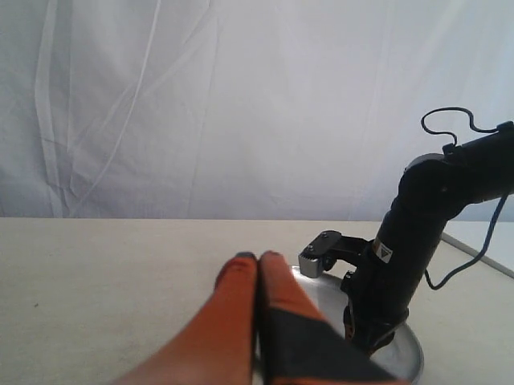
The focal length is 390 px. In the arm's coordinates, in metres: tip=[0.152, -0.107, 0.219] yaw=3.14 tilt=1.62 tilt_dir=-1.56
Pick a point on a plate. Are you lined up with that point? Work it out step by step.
Plate: at (414, 362)
Where the gripper would land, going straight down: below the picture
Gap right in the picture ≈ 0.247 m
Gap up in the picture ≈ 0.268 m
Picture right, in the arm's axes = (cos(yaw), sin(yaw)) = (cos(3.14), sin(3.14)) = (-1.000, 0.002)
Picture up, in the arm's axes = (-sin(yaw), cos(yaw)) = (-0.002, -1.000)
Move = gap right * picture right + gap up * picture up = 0.247 * (-1.000, 0.002) + 0.268 * (-0.002, -1.000) = (-0.248, -0.268) m
New position = tip + move = (0.152, -0.107) + (-0.248, -0.268) = (-0.096, -0.375) m
Length of the move = sqrt((-0.248)^2 + (-0.268)^2) = 0.365 m
Lined up (within 0.02 m)? 0.365 >= 0.02, so no
